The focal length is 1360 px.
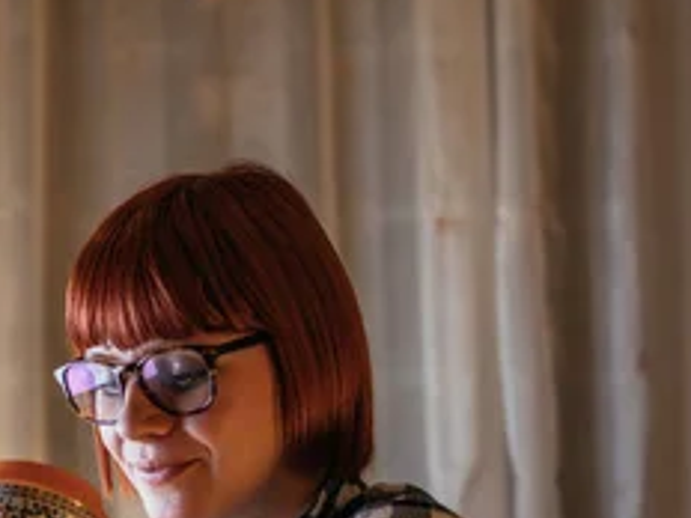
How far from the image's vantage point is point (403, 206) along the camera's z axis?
1792mm

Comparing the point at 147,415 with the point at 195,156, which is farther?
the point at 195,156

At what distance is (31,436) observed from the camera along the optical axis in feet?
5.34

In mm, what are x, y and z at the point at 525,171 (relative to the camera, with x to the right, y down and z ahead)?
(223, -108, 1760)

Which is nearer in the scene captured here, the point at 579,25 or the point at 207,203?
the point at 207,203

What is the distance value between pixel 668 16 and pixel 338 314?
111cm

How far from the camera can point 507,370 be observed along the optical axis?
1.73 metres

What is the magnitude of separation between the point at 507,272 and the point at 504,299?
0.03m

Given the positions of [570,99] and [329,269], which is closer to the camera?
[329,269]

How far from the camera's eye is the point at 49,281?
1683mm

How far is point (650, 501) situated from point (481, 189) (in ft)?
1.52

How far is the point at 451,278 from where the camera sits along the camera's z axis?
174 cm

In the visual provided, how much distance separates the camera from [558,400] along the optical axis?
1805 millimetres

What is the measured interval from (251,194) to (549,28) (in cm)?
101

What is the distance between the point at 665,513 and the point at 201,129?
78 centimetres

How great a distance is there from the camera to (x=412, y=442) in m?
1.76

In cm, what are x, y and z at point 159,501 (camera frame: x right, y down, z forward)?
(-12, 16, 87)

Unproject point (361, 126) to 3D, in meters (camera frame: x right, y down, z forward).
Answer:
(0.02, -0.17, 1.79)

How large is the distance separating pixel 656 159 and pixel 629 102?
100 mm

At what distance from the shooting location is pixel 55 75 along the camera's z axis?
1719 mm

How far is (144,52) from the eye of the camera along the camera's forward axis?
5.67ft
